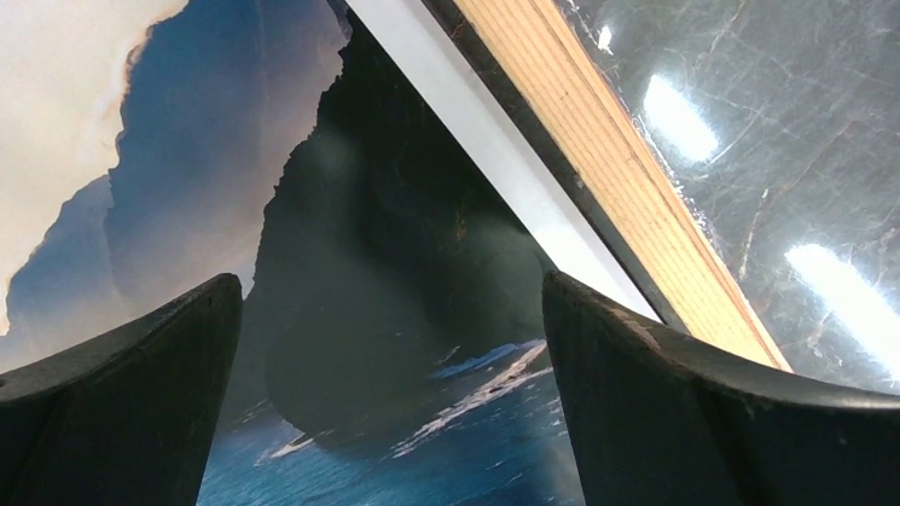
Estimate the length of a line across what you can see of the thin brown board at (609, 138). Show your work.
True size ≈ 2.1 cm
Edges: (572, 165), (631, 123)
Size in the image = √((631 - 572)² + (165 - 123)²) = 72 px
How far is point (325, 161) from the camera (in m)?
0.166
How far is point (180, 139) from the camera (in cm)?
16.7
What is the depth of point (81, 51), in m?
0.157
